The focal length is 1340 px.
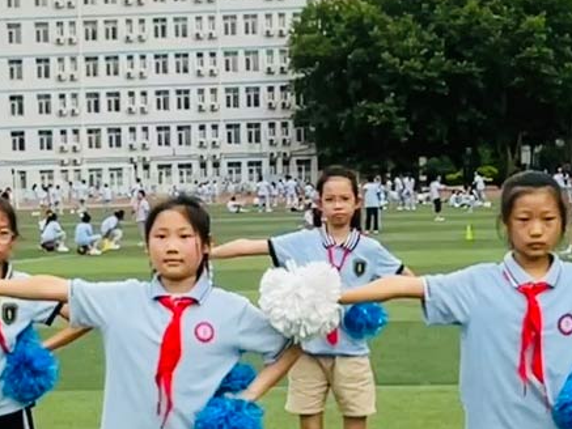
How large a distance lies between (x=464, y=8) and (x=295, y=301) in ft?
239

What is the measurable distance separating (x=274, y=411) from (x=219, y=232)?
33.9 meters

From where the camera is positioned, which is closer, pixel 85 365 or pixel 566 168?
pixel 85 365

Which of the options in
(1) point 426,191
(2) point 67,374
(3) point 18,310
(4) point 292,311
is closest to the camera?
(4) point 292,311

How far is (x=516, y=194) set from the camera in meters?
4.42

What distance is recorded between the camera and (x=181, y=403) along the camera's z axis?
4393 mm

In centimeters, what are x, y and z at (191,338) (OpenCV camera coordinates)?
(-31, 41, 441)

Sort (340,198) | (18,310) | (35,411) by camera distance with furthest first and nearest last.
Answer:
(35,411), (340,198), (18,310)

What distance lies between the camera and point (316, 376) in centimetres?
649

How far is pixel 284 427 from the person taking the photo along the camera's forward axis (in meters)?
9.87

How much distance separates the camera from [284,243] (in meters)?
6.35

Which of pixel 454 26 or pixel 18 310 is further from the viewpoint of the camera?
pixel 454 26

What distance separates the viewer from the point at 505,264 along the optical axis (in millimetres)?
4468

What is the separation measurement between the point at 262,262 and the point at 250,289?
6026 mm

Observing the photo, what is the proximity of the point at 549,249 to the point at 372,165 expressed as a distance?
243 ft

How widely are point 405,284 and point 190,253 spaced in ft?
2.34

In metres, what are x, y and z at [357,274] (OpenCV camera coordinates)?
(0.35, 0.29, 6.44)

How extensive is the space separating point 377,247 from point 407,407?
4222 millimetres

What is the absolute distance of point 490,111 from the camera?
254 ft

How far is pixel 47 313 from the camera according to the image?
17.5 ft

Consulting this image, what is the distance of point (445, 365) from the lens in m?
12.6

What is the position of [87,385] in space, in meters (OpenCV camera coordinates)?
(-1.78, 1.53, 11.94)
